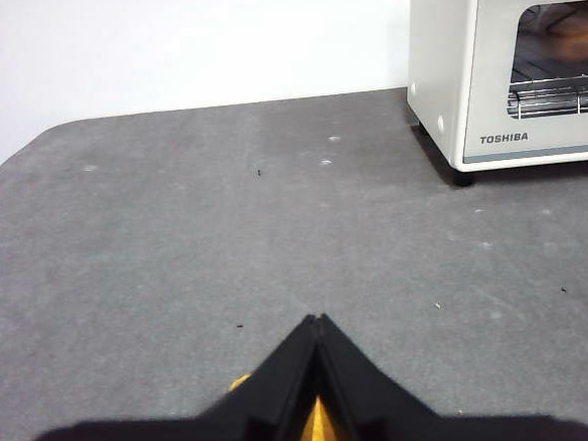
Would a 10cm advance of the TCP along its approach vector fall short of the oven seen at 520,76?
Yes
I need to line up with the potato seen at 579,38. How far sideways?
20.3cm right
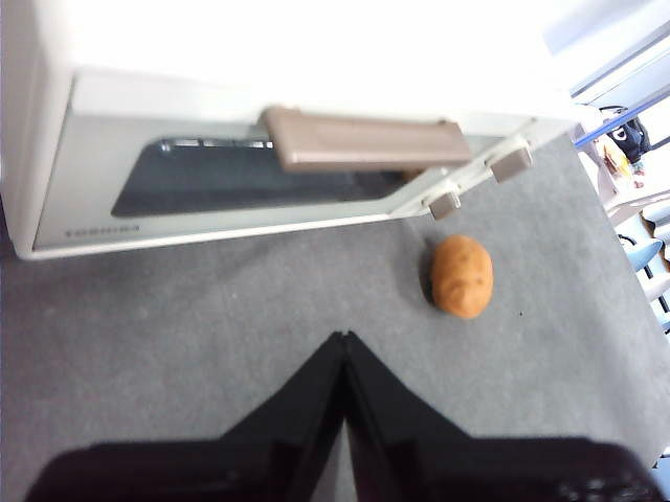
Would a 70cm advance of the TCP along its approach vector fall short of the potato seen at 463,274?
No
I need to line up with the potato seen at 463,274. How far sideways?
11.7cm right
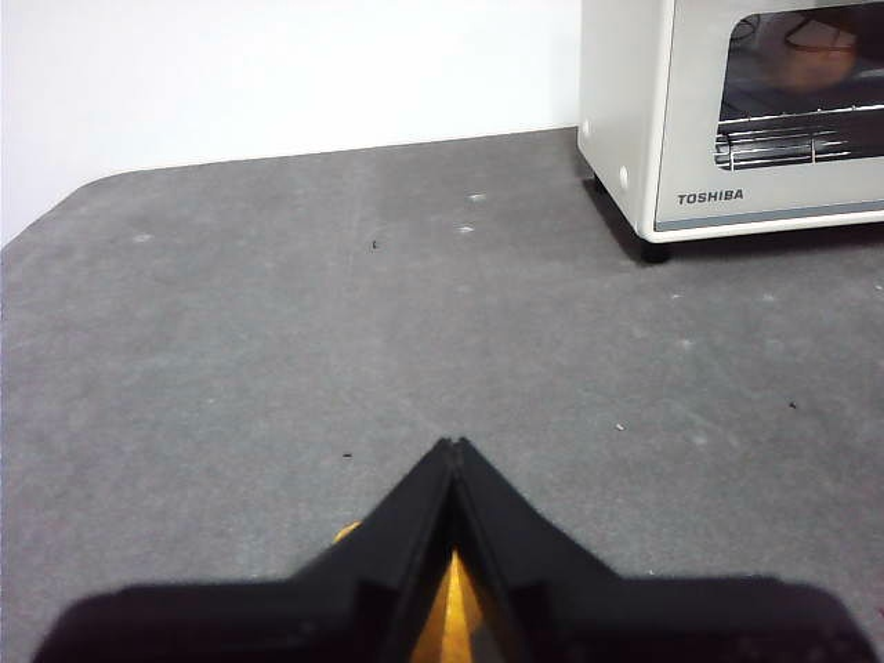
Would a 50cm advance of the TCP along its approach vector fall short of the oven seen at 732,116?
No
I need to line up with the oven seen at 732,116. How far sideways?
16.3cm right
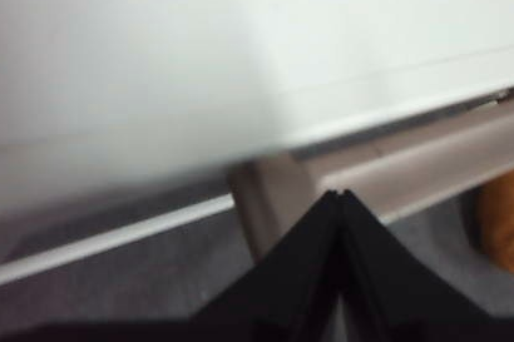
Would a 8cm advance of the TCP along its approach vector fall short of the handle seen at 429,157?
No
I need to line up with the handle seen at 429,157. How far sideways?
2.7cm right
